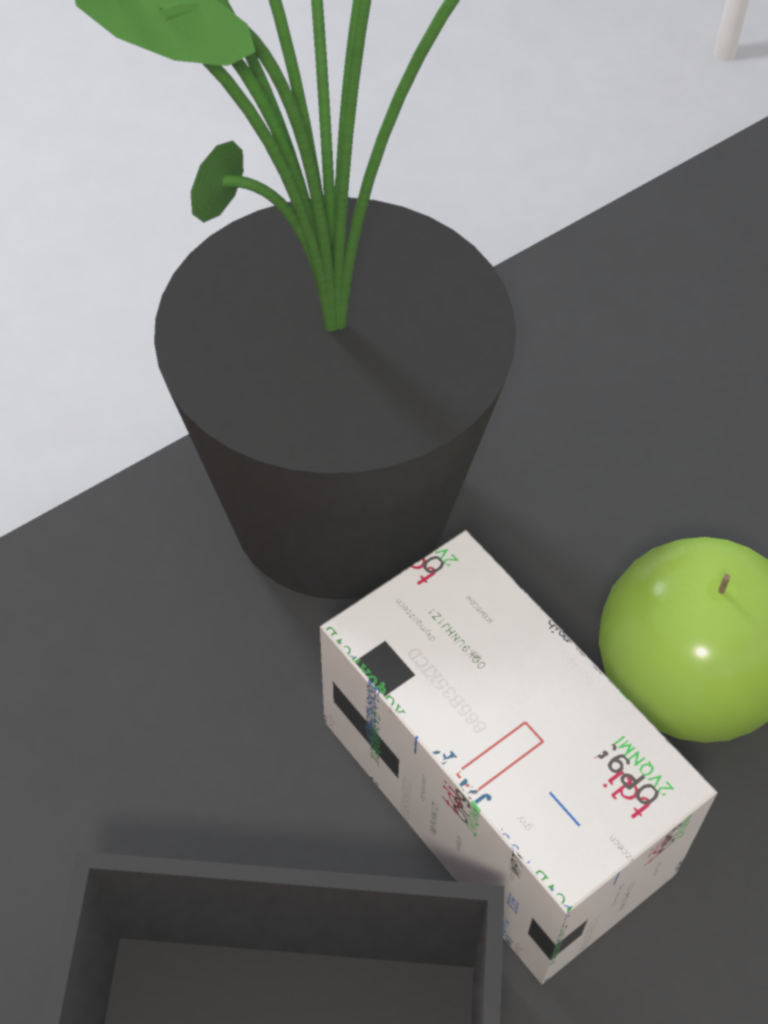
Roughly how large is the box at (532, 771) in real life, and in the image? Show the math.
Actual size: about 14.9 cm
Edge pixels: (380, 587), (641, 902)
Size in pixels = sqrt((641 - 380)^2 + (902 - 587)^2) = 409 px
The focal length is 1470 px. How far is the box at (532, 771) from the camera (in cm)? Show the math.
Distance = focal length * actual size / size in pixels = 1470 * 14.9 / 409 = 53.6 cm
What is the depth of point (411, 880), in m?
0.48
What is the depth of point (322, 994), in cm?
52.7
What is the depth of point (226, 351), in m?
0.54
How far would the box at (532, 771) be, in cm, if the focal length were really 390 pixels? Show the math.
Distance = focal length * actual size / size in pixels = 390 * 14.9 / 409 = 14.2 cm
